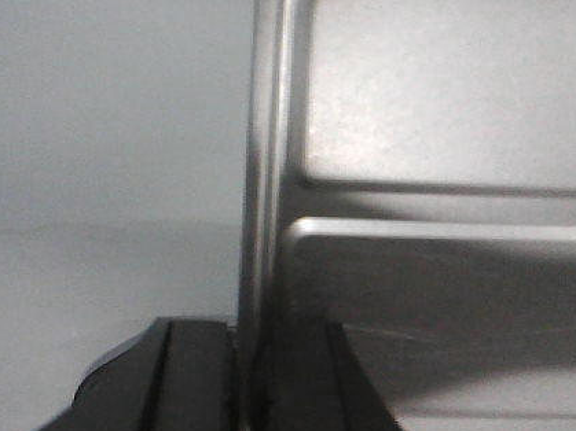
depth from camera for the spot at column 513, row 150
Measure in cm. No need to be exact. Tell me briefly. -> Close to 14 cm.
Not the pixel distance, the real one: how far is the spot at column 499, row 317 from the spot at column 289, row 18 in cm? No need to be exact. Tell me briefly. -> About 7 cm apart.
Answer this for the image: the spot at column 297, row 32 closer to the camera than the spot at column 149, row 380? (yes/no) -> no
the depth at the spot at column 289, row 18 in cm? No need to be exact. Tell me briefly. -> Approximately 11 cm.
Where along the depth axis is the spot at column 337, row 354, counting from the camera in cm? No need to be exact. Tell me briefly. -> Depth: 10 cm.
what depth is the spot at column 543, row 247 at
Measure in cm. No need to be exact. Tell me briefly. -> Estimated at 14 cm.
